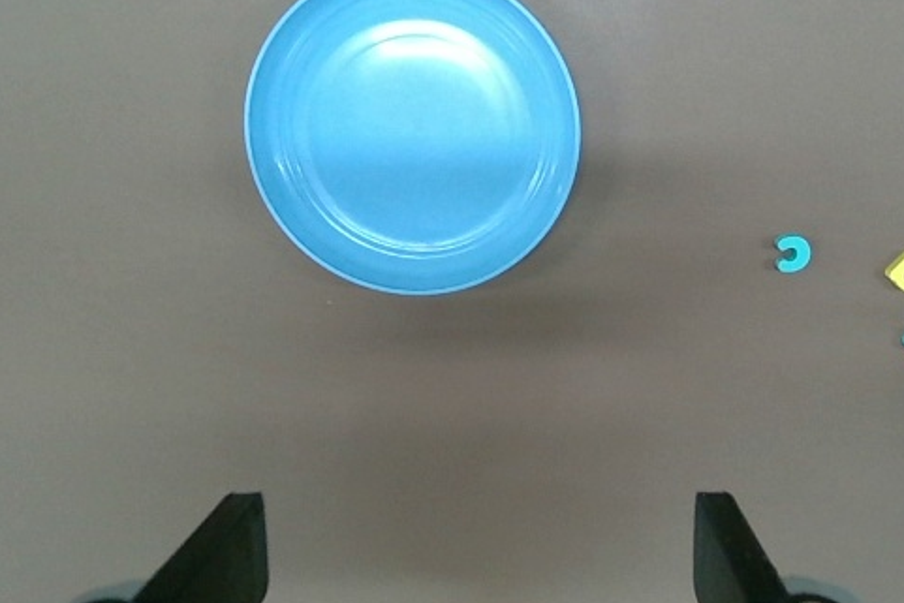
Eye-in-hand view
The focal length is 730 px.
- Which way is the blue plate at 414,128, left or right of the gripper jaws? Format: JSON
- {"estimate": "left"}
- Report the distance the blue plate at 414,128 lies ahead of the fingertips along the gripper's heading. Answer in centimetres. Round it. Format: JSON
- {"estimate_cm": 30}
